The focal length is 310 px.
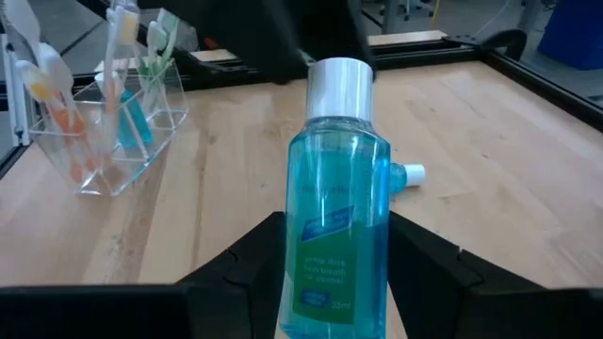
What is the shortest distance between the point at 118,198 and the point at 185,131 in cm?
13.0

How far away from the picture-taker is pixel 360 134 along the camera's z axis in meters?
0.092

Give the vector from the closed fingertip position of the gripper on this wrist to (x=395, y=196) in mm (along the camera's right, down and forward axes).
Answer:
(84, 8, 202)

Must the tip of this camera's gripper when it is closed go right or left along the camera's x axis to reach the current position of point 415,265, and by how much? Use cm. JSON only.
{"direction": "right", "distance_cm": 1.8}

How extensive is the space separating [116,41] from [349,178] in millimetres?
264

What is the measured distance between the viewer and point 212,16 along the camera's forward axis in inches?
3.61

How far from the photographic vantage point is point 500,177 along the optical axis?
327mm

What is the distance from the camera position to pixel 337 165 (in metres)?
0.090

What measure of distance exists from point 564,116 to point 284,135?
0.390 m

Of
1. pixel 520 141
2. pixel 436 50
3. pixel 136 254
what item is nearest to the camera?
pixel 136 254

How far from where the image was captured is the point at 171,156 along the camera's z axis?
0.371m

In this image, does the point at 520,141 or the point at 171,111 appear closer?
the point at 520,141

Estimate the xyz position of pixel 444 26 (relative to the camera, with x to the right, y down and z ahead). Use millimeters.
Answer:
(1480, -1508, 3151)

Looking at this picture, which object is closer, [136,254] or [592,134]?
[136,254]

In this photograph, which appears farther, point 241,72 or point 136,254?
point 241,72

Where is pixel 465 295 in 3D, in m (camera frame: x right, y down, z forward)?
(0.031, 0.024, 0.057)

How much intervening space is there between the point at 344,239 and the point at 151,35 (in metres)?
0.300

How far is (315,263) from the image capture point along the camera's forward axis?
0.296ft

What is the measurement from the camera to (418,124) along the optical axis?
0.410 m

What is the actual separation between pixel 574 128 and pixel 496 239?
0.831ft

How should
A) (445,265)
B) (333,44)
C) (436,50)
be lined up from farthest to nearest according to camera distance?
(436,50)
(333,44)
(445,265)

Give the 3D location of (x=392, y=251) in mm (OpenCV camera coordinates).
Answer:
(27, 25, 92)

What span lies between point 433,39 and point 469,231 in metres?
0.480

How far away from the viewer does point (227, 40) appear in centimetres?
9.3

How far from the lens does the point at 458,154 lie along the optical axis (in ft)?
1.177

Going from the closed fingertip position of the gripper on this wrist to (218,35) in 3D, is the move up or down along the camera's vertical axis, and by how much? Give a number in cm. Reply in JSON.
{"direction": "up", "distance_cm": 6.0}

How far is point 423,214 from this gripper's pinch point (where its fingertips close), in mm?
212
